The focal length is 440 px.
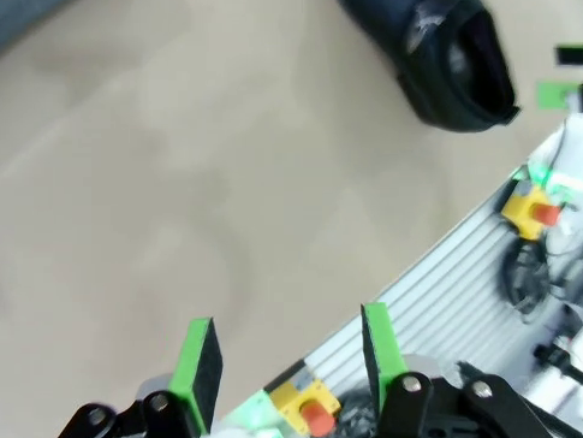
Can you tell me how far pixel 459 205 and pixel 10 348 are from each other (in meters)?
0.488

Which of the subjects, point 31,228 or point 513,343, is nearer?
point 31,228

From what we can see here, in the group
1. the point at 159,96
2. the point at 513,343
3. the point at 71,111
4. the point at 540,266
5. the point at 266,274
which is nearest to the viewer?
the point at 71,111

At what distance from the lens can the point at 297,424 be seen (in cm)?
56.7

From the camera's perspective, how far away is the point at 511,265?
2.384 ft

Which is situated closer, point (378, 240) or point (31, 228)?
point (31, 228)

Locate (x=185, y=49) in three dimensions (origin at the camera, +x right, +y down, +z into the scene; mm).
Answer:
(-83, -133, 320)

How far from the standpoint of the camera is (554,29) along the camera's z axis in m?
0.482

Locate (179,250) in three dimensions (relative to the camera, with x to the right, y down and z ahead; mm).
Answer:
(-95, 27, 362)

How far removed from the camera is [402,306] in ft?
2.190

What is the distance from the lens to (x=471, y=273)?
71.4cm

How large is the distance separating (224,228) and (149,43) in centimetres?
16.6

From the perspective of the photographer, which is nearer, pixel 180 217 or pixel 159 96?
pixel 159 96

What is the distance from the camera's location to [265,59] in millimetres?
348

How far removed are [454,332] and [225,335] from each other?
503 mm

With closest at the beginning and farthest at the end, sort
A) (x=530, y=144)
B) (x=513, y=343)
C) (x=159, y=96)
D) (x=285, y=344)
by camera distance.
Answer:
1. (x=159, y=96)
2. (x=285, y=344)
3. (x=530, y=144)
4. (x=513, y=343)

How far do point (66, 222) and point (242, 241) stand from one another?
0.498ft

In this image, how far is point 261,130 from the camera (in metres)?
0.363

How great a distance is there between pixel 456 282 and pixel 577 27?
1.512 feet

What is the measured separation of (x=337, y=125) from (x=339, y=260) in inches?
5.20

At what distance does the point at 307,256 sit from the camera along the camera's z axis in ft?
1.359

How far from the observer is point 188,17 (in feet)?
1.029

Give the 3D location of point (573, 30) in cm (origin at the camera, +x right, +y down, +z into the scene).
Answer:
(41.4, -27.3, 50.1)
